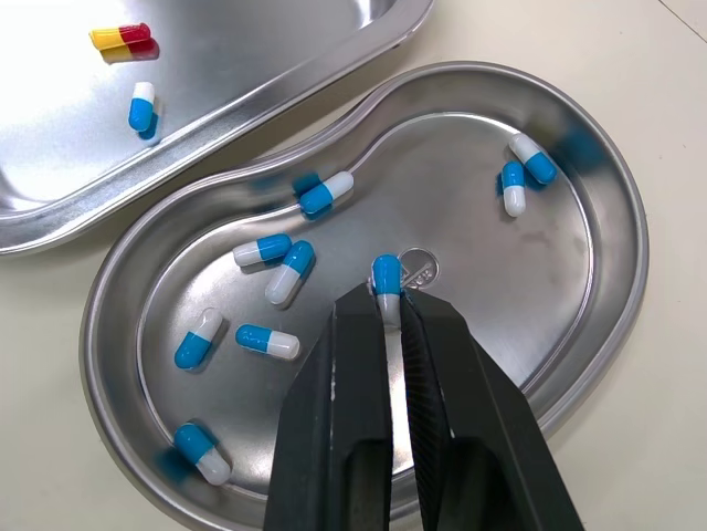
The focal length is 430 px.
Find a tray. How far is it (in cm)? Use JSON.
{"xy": [546, 284], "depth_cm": 15.2}
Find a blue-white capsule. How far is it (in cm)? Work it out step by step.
Position in the image: (276, 343)
Edge pixels: (236, 332), (299, 350)
Size in the image = sqrt((299 - 236)**2 + (350 - 332)**2) = 66 px
Actual size ~ 2.0 cm
Distance from the camera = focal length * actual size / size in the image = 430 * 2.0 / 66 = 13.0 cm
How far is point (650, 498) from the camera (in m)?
0.13
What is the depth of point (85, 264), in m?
0.15
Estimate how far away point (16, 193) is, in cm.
15.4
